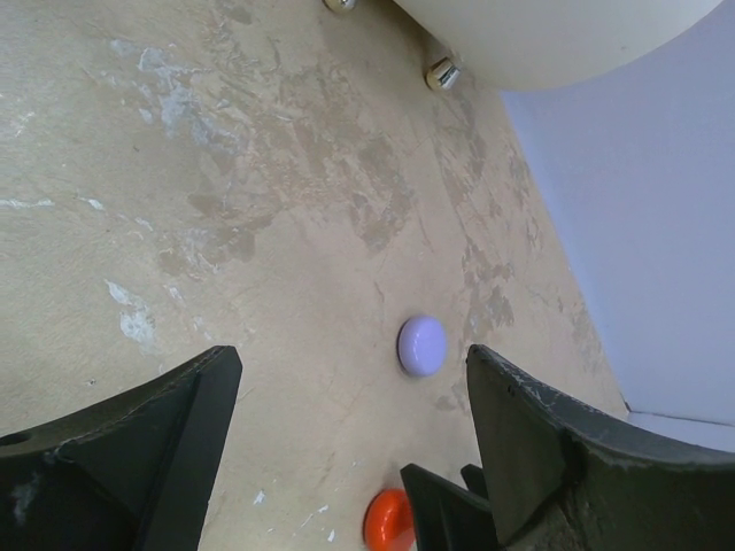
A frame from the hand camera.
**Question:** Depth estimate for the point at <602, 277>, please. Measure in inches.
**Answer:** 26.9 in

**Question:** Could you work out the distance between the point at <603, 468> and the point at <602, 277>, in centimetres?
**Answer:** 69.9 cm

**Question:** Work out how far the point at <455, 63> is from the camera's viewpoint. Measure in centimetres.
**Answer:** 38.6 cm

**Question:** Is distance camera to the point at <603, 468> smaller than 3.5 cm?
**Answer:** No

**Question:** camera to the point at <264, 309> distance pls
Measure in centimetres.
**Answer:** 27.0 cm

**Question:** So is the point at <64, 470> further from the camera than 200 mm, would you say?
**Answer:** No

